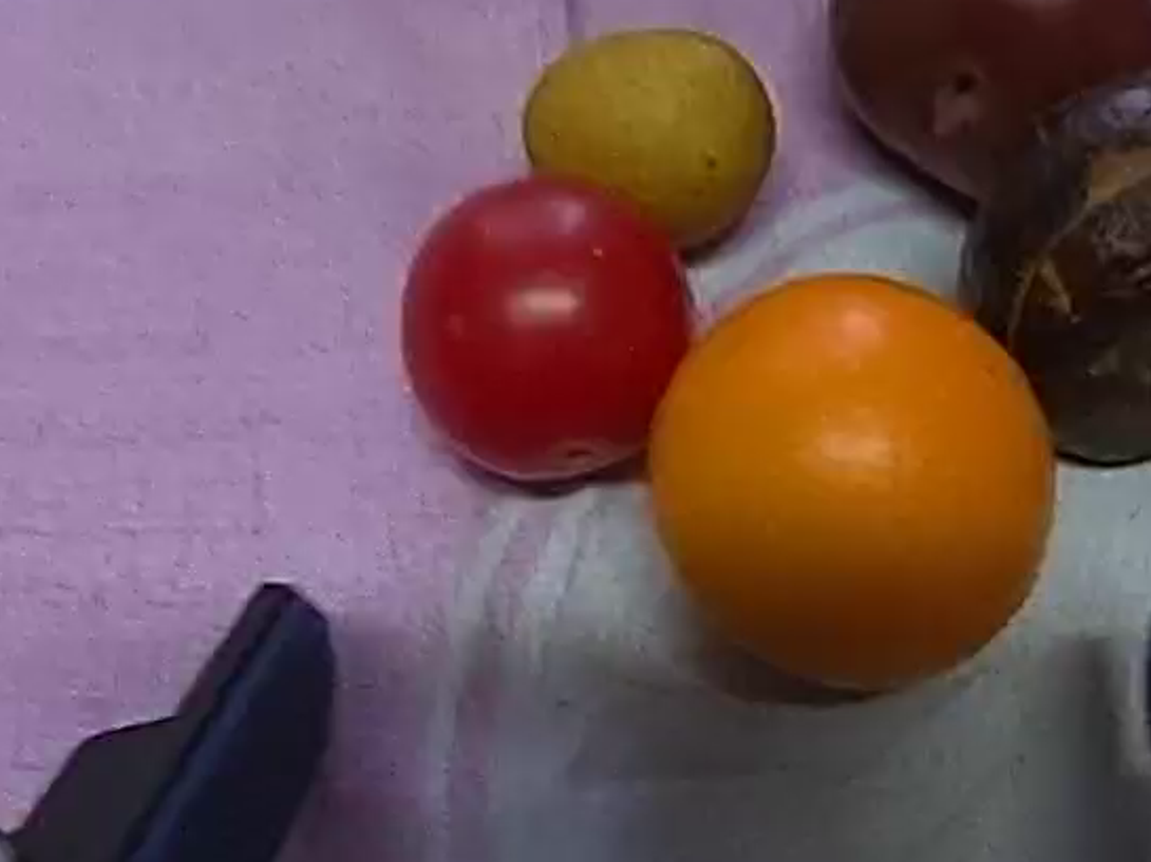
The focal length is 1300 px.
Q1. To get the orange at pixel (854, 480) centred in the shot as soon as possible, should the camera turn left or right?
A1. right

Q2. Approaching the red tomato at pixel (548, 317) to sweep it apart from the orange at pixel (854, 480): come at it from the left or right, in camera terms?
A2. right

